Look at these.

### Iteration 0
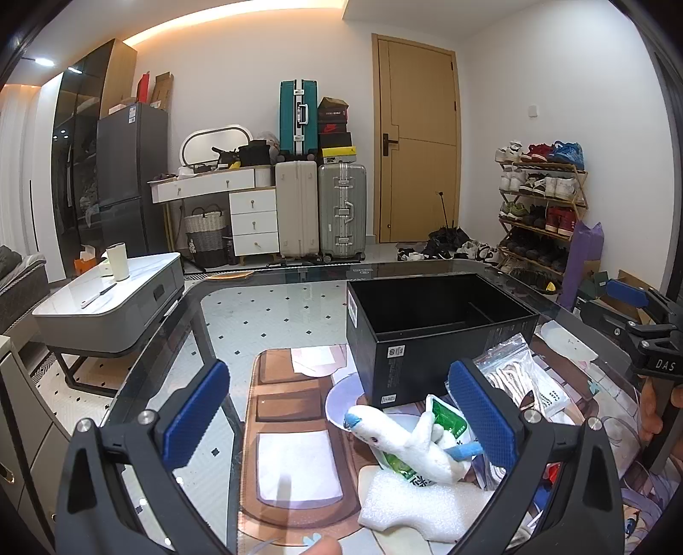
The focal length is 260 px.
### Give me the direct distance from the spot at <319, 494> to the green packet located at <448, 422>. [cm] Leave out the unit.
10.3


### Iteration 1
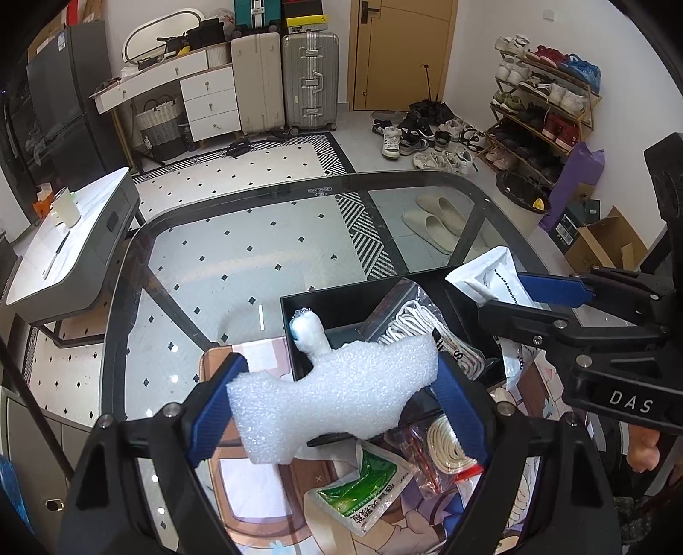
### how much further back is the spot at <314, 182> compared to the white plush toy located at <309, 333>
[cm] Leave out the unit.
23.5

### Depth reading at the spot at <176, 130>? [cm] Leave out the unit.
129.8

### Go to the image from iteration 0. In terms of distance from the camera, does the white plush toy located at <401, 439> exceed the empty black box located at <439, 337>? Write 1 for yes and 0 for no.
0


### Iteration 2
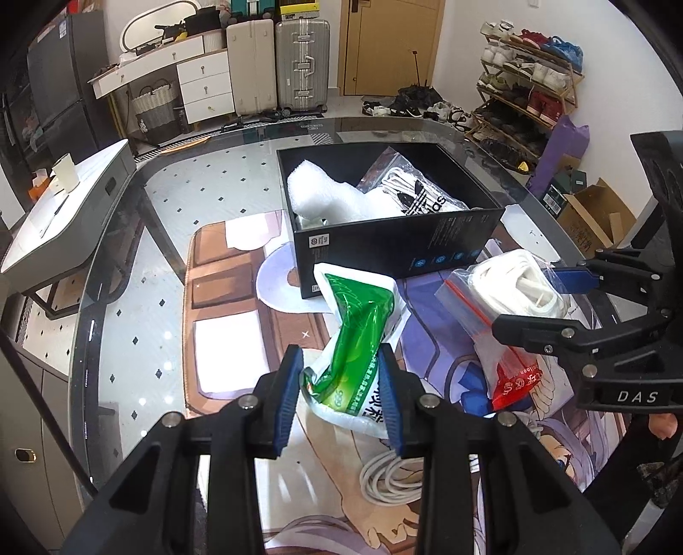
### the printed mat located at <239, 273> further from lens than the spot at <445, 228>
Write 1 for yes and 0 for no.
1

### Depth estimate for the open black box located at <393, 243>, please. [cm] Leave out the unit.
18.3


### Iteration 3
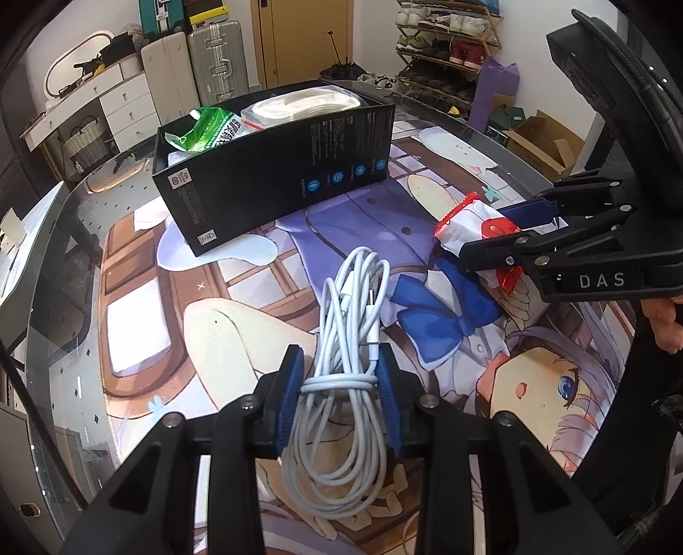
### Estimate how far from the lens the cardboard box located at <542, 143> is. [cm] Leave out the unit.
92.0

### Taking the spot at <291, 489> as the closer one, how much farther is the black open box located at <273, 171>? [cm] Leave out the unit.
7.7

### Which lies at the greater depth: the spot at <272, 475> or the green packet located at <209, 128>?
green packet located at <209, 128>

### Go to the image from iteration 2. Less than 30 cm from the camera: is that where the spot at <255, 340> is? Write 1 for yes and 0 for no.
1

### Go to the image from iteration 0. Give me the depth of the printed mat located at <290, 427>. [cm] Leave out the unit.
18.8


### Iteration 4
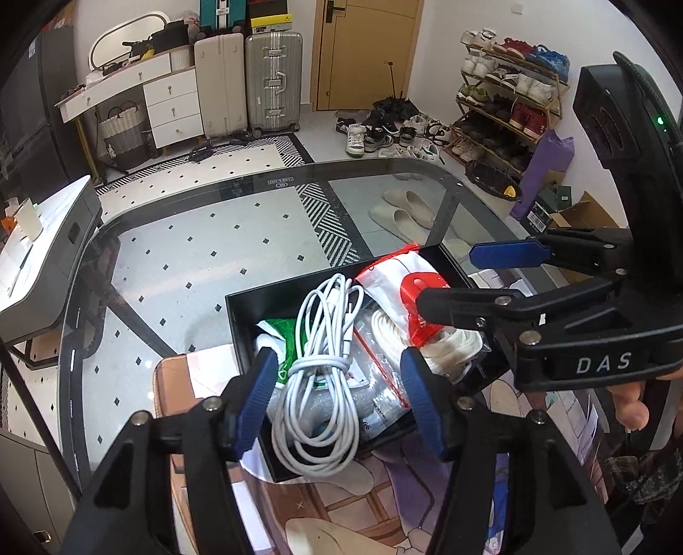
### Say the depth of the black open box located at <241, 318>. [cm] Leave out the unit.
17.0

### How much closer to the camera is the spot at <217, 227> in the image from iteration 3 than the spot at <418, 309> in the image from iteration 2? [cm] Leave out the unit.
4.5

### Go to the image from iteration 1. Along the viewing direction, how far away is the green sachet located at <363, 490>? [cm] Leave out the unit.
16.6

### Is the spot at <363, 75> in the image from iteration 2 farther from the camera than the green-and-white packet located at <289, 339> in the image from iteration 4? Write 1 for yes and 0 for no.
1

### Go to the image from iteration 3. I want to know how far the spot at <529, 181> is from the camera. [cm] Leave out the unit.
25.3

